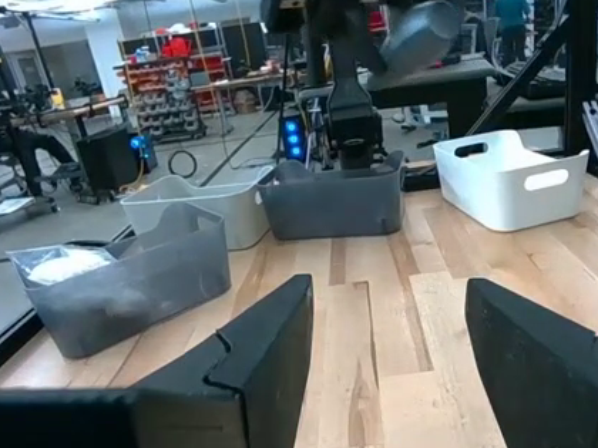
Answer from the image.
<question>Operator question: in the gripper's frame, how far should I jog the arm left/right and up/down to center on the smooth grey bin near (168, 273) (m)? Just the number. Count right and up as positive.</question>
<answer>[-0.168, -0.130]</answer>
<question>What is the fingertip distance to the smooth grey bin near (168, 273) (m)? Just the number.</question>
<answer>0.337</answer>
